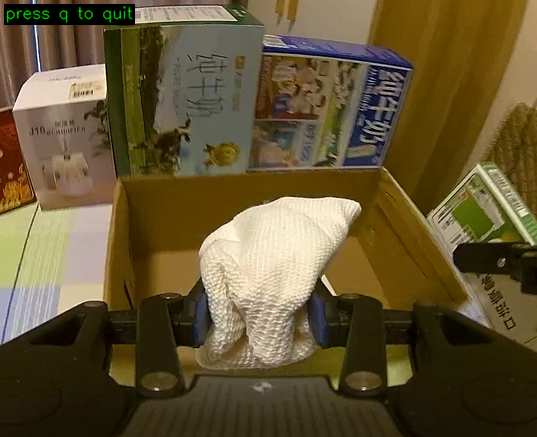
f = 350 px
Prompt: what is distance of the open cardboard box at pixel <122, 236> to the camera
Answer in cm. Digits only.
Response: 33.0

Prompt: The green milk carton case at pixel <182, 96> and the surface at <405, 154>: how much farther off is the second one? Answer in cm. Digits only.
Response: 41.0

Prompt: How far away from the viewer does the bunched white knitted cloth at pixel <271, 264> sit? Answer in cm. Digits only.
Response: 12.7

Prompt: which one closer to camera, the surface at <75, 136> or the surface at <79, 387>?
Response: surface at <79, 387>

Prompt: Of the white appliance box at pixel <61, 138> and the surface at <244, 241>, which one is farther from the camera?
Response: white appliance box at pixel <61, 138>

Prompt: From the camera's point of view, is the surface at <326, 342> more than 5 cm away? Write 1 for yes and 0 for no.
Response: 1

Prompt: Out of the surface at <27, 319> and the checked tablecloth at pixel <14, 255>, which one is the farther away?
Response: checked tablecloth at pixel <14, 255>

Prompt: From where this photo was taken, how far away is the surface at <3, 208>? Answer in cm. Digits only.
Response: 43.3

